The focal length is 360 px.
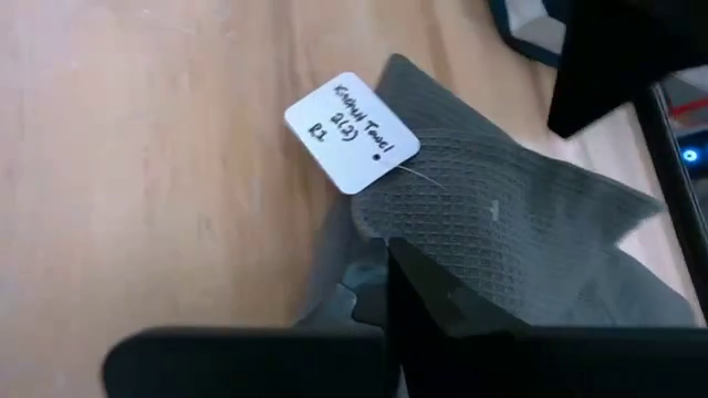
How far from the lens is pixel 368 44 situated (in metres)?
0.196

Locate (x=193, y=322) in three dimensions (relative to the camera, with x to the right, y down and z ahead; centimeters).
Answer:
(-5.2, 4.0, 11.7)

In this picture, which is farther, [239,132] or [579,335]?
[239,132]

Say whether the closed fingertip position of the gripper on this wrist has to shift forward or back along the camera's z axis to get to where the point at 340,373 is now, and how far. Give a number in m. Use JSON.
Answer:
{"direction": "back", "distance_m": 0.073}

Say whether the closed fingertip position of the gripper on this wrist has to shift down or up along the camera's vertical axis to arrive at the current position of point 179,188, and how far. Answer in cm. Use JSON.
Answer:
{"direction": "up", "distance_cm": 2.3}

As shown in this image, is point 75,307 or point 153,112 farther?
point 153,112

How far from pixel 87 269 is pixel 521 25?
0.290 metres

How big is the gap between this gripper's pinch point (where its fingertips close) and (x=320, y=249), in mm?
44

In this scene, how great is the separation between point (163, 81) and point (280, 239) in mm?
72

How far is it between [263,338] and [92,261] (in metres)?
0.099

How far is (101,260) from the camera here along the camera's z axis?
0.355 ft

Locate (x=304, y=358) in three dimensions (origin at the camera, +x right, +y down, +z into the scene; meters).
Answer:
(-0.005, 0.016, 0.036)

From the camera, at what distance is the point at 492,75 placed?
25.6cm

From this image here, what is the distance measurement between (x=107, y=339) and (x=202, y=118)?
0.079 metres

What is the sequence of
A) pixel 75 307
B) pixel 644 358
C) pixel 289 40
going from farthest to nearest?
pixel 289 40, pixel 75 307, pixel 644 358

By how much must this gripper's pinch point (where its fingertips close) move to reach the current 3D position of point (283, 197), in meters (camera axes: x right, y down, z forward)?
(-0.038, -0.020, 0.037)

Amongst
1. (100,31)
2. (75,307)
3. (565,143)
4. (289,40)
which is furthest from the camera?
(565,143)

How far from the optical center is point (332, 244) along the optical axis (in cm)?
14.7

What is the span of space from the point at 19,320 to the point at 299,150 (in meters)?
0.103

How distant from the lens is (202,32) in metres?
0.145

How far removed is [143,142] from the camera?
0.403 ft

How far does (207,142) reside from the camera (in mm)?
135

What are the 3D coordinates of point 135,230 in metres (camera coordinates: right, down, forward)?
(-0.069, 0.010, 0.115)

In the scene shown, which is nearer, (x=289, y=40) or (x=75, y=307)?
(x=75, y=307)

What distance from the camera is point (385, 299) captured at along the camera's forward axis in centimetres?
7.3

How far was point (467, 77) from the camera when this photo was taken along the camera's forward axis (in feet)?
0.785

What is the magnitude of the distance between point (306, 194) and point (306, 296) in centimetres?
4.2
